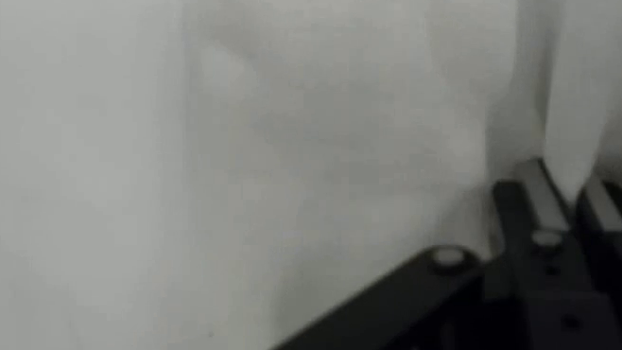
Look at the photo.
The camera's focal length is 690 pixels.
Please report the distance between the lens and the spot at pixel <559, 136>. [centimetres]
15.3 cm

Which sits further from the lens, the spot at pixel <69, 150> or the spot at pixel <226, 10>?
The spot at pixel <69, 150>

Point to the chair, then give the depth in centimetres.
No chair visible

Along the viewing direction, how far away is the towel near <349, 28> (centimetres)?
16.1 cm

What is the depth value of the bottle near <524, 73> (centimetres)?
Not in view

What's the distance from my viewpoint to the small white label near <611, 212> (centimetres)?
Small white label not found

